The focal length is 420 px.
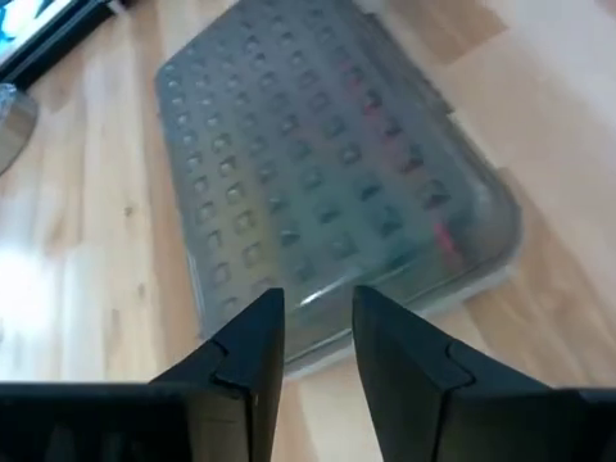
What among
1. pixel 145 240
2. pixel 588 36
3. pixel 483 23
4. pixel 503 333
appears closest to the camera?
pixel 503 333

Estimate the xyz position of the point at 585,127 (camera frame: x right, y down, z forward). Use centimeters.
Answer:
(12.4, -4.6, 19.2)

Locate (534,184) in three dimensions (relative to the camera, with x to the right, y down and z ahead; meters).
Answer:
(0.101, -0.021, 0.192)

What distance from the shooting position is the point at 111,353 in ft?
0.882

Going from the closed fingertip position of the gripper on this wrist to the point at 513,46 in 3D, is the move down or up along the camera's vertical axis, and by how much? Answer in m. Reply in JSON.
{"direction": "up", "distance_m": 0.118}

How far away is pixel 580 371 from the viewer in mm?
157

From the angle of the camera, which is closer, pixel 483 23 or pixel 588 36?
pixel 588 36

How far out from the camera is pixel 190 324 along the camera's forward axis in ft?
0.815

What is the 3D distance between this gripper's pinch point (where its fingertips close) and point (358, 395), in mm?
97

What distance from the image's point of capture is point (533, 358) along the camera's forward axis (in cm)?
16.5

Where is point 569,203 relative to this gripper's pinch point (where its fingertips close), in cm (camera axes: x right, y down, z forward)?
(10.7, -3.2, 7.3)

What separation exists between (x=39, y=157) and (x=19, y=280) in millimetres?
156

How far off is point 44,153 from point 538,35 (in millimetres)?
465

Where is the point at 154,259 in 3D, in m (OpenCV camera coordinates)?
(-0.109, 0.020, 0.287)

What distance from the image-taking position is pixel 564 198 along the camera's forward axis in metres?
0.184

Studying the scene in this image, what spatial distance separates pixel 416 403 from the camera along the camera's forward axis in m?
0.068

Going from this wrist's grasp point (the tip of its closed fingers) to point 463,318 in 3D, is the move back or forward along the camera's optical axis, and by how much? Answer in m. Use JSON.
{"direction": "forward", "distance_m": 0.072}

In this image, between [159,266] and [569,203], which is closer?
[569,203]

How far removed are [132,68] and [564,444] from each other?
475mm

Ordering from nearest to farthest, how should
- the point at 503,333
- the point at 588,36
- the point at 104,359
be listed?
the point at 503,333 → the point at 588,36 → the point at 104,359

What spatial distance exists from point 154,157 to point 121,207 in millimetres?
49

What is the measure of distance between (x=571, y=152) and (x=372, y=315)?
15.5 cm

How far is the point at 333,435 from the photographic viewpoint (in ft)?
0.610

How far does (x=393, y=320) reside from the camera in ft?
0.275

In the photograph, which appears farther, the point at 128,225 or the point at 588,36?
the point at 128,225

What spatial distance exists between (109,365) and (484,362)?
0.263 meters

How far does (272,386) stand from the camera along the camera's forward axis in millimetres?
81
